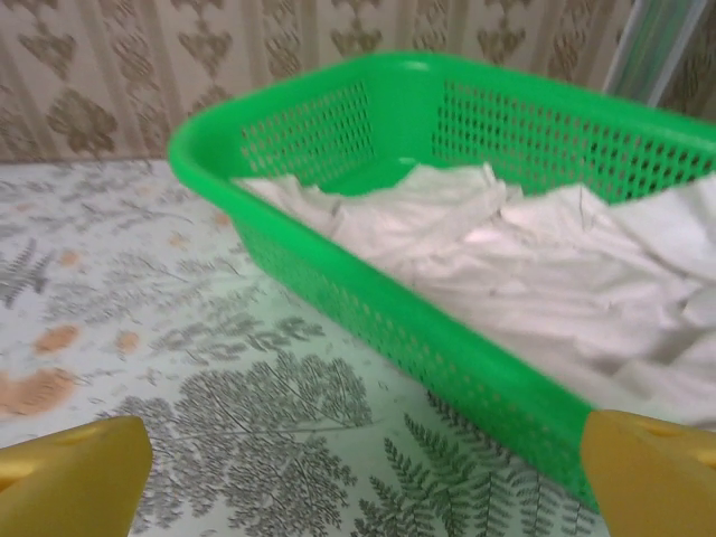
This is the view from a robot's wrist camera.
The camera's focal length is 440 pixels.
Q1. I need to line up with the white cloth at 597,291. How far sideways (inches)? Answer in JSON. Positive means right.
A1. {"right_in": 6}

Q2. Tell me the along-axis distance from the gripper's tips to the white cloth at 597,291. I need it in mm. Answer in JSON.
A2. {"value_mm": 160}

